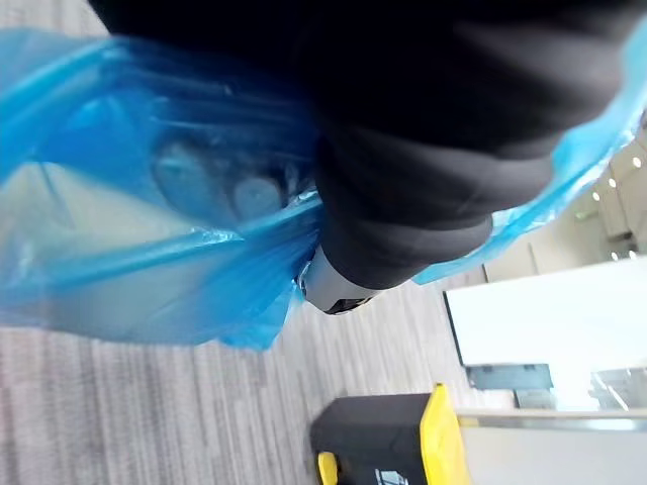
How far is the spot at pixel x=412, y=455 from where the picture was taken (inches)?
33.2 in
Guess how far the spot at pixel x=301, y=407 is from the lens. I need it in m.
0.962 m
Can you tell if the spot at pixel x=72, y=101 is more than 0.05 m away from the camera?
yes
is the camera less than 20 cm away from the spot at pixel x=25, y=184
yes
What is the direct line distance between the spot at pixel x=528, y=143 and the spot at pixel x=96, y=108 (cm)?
14.7 cm
